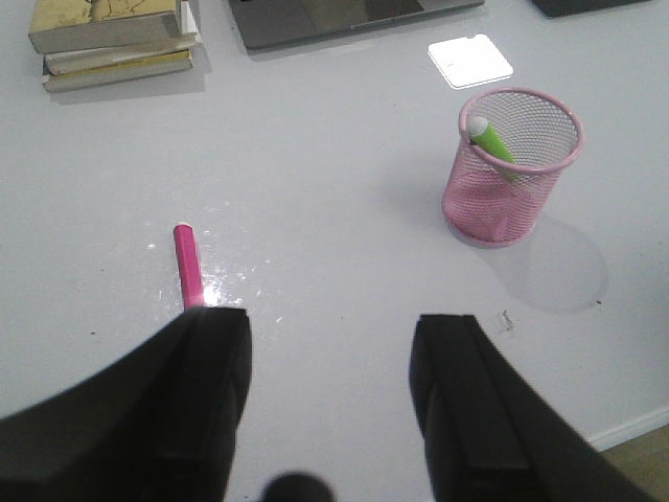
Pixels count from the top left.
Which is closer to the camera if you compare the surface at [517, 210] and the surface at [555, 23]? the surface at [517, 210]
How far would I have to move to get from the surface at [383, 298] to the surface at [309, 197] in a straight line? A rough figure will do. 12 cm
How far from the camera would you say the surface at [436, 360] is? A rough figure will do. 10 cm
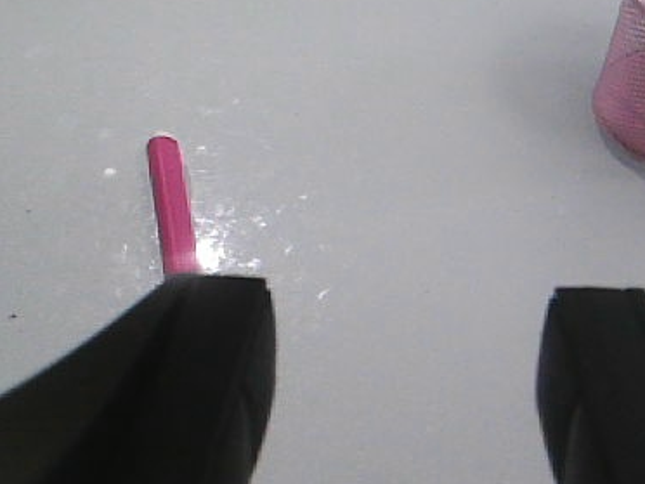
Which is closer to the camera if you compare the surface at [434, 243] and the surface at [595, 446]? the surface at [595, 446]
How far would I have to move to get from the surface at [595, 446] to the surface at [163, 266] in a straight line? A rough figure will do. 33 cm
How far from the camera would you say the surface at [441, 401] is? A rough figure will do. 37 cm
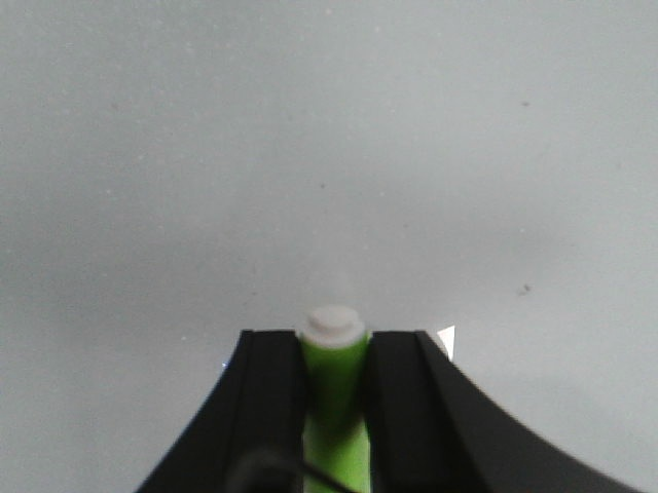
How far would I have to move to get from the surface at [438, 126] to the surface at [87, 450] in a straight line? A rough figure will do. 13 cm
How far from the camera would you say the surface at [282, 236] is? A rough figure will do. 14 cm
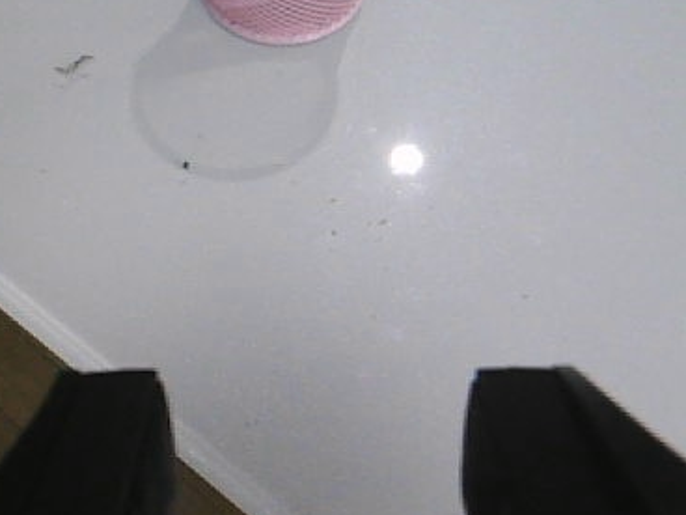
How far would I have to move to get from the surface at [548, 19] to the surface at [507, 349] in a straight line? A rough figure will do. 17 cm
How far from the camera would you say the surface at [306, 454] is? A rough figure will do. 34 cm
